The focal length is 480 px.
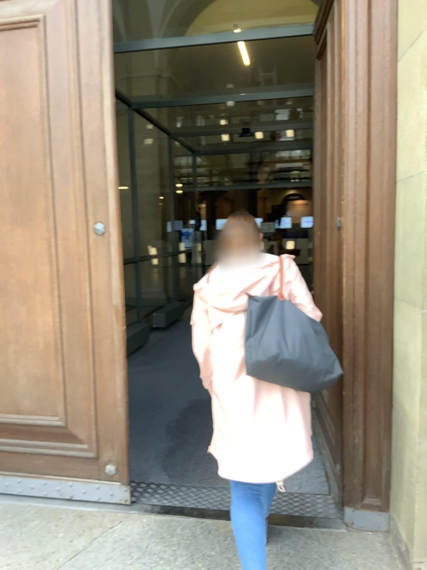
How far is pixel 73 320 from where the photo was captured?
2500mm

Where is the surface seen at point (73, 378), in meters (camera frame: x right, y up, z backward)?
(-0.75, -0.50, -2.54)

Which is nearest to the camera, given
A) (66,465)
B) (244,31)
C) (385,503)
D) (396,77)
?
(396,77)

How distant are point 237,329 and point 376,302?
0.74 meters

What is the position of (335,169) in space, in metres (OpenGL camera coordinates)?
(0.57, 0.53, -2.23)

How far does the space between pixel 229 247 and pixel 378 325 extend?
30.7 inches

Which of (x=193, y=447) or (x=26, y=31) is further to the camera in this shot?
(x=193, y=447)

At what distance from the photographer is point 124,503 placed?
100 inches

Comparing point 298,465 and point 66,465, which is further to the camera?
point 66,465

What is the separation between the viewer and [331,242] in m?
2.37

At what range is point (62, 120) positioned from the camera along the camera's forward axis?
7.87 feet

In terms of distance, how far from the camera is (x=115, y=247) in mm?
2414

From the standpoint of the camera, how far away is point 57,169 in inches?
95.7

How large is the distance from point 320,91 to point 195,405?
8.77ft

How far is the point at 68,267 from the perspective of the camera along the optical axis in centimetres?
247

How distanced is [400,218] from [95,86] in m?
1.55

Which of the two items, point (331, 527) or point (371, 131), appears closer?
point (371, 131)

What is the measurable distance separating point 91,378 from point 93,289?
47 centimetres

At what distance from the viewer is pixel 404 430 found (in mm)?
1941

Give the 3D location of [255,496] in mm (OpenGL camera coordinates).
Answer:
(153, -790, -1775)

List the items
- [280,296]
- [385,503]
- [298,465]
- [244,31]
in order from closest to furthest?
[298,465] < [280,296] < [385,503] < [244,31]

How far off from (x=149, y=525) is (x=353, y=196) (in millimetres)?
1874

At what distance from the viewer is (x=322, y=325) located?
2430mm
